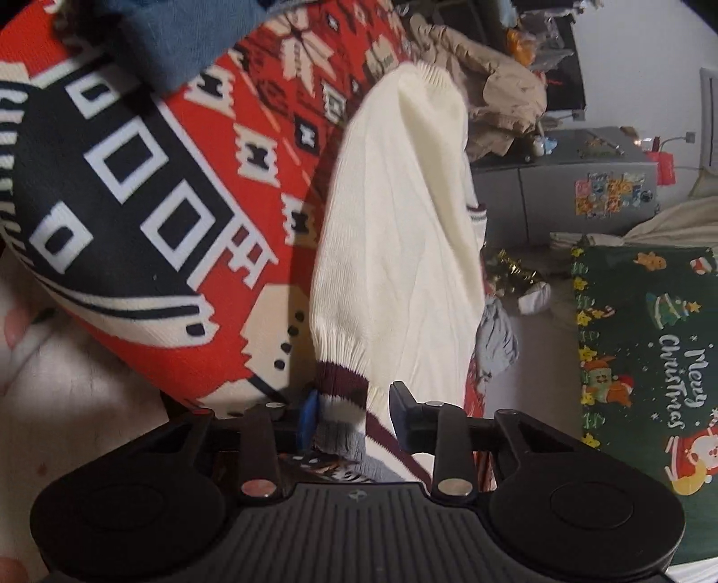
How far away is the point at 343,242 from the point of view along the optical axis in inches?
7.08

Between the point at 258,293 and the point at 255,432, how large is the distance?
2.95 inches

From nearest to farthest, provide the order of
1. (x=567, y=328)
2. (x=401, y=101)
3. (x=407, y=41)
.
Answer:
(x=401, y=101) → (x=407, y=41) → (x=567, y=328)

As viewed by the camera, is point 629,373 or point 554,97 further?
point 554,97

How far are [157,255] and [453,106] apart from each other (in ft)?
1.181

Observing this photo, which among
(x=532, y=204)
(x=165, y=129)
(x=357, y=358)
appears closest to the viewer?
(x=165, y=129)

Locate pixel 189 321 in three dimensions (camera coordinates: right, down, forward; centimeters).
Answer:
(-6.2, 0.3, 11.2)

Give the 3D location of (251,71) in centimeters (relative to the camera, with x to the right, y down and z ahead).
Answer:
(-5.5, -12.5, 13.3)

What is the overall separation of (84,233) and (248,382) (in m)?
0.090

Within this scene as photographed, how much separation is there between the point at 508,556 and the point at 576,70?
2167 millimetres

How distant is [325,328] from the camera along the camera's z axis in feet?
0.512

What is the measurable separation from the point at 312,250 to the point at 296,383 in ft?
0.234

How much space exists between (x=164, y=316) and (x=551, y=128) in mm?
2213

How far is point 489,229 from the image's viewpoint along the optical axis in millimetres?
1734

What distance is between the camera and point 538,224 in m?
1.578

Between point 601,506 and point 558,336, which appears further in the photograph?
point 558,336

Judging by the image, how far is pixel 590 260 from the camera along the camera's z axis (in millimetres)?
1290

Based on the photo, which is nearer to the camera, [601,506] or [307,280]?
[601,506]

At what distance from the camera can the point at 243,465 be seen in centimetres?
6.7

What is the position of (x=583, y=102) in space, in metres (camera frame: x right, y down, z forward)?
(1.341, -1.259, 1.345)

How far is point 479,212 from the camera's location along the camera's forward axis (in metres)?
0.523

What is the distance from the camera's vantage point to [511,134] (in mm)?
918

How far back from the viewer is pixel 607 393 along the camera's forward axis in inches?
37.74
